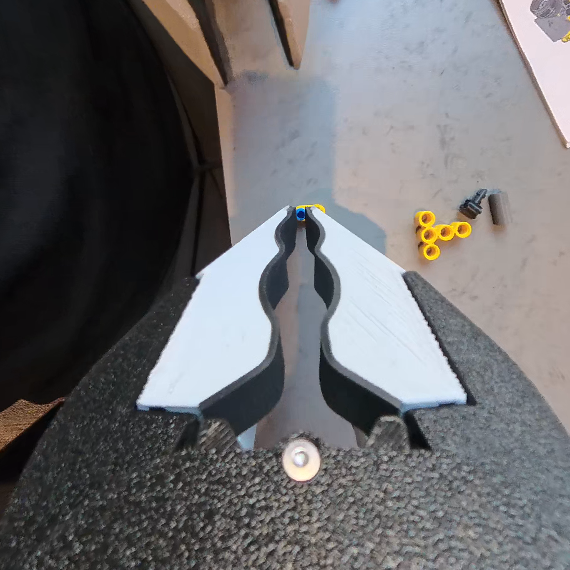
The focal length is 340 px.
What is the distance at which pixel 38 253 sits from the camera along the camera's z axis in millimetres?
163

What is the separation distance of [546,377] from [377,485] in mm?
173

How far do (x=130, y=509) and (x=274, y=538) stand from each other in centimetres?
2.0

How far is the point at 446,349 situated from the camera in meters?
0.07

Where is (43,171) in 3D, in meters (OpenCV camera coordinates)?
(-0.108, -0.052, 0.153)

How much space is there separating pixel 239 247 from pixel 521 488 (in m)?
0.09

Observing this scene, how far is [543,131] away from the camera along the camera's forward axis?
0.15 m

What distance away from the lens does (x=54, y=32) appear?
151mm

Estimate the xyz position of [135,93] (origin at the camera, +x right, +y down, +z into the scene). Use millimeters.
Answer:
(-89, -116, 194)

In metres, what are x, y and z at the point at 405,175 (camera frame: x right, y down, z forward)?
(0.059, -0.054, 0.156)

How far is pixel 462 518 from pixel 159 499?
0.137 feet

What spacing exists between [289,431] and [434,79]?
19.3 centimetres

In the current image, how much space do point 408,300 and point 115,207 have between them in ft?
0.56

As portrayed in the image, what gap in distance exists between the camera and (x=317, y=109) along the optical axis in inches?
5.99

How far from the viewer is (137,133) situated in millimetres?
196

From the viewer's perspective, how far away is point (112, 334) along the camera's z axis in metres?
0.25

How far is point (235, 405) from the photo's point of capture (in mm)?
70

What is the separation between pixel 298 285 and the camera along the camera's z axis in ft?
0.57
